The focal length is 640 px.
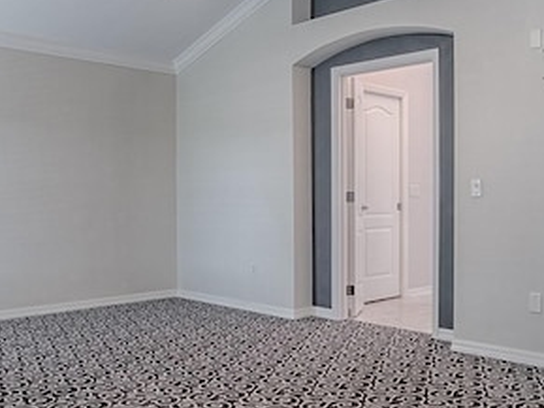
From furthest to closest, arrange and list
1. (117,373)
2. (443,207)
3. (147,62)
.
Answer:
(147,62), (443,207), (117,373)

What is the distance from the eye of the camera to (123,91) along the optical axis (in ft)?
23.1

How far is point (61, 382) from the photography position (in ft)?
13.0

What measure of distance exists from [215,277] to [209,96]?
1.95 metres

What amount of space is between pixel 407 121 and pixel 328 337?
10.1 ft

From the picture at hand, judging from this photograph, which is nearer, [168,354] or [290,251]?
[168,354]

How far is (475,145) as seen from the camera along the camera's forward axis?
4.45 metres

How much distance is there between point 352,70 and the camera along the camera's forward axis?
5.81 metres

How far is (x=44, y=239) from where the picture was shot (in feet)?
21.1

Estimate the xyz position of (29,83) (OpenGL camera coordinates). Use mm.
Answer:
(-2334, 1158, -6384)

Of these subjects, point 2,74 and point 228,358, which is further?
point 2,74

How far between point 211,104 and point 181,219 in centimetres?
137

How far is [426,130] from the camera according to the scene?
295 inches

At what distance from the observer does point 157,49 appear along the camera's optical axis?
23.0ft

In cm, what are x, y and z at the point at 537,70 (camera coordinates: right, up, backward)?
(175, 88, -410)

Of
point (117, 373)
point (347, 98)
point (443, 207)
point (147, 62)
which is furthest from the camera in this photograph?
point (147, 62)

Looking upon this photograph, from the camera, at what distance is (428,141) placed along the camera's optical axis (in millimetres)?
7500

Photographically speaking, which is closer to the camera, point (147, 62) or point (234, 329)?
point (234, 329)

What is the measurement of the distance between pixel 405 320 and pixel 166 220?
301 cm

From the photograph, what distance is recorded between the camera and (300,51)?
19.2 ft

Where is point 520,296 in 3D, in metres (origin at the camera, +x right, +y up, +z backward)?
(1.69, -0.63, -4.17)

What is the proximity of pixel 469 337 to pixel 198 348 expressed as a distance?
2.00m

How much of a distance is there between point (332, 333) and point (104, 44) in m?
3.78
